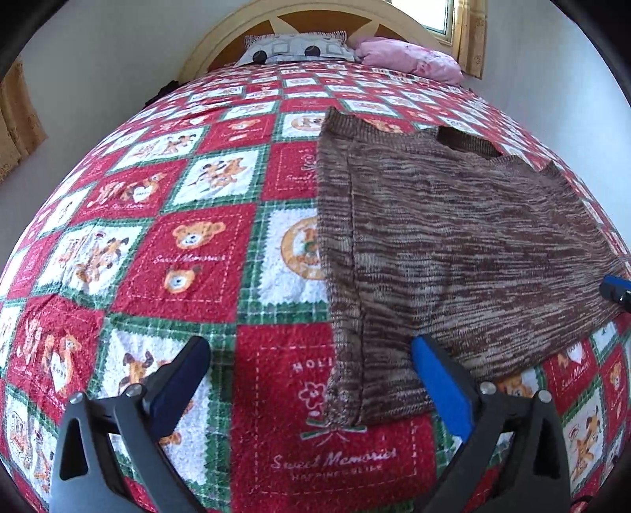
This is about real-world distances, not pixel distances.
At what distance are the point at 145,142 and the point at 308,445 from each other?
0.421 m

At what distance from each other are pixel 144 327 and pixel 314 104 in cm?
35.7

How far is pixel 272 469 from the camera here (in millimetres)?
73

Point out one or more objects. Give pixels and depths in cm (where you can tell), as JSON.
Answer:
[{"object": "grey patterned pillow", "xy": [296, 49]}, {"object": "pink pillow", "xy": [410, 59]}, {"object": "brown knitted sweater", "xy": [454, 245], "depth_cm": 12.6}]

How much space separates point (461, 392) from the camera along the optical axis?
6.0 cm

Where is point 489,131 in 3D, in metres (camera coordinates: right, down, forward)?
(0.394, -0.298, 0.346)

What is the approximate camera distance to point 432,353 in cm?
8.4

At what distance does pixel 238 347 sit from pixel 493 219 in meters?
0.198

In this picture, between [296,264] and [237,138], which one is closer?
[296,264]

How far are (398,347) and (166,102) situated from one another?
2.638 ft

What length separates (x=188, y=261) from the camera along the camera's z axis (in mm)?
141

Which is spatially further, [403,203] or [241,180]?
[241,180]

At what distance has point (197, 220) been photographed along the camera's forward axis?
164mm

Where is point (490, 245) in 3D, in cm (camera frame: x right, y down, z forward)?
(12.0, -1.5, 12.5)

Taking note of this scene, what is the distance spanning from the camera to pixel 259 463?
2.95 inches

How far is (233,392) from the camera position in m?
0.095

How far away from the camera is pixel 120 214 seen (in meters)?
0.176

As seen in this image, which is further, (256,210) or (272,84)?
(272,84)
